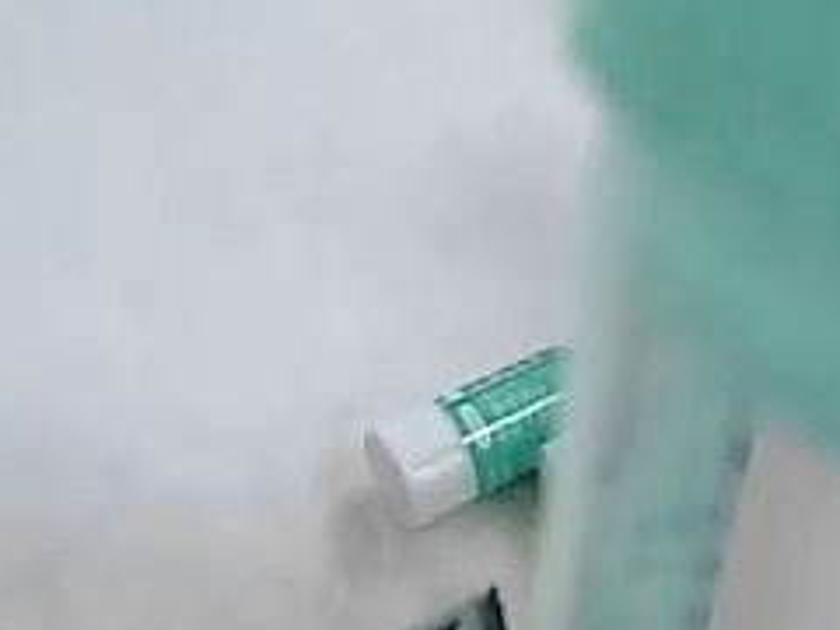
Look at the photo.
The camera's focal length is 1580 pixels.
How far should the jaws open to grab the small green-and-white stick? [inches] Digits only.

0.8

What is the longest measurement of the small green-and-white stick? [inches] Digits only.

1.4

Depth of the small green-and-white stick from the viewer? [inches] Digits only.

11.0

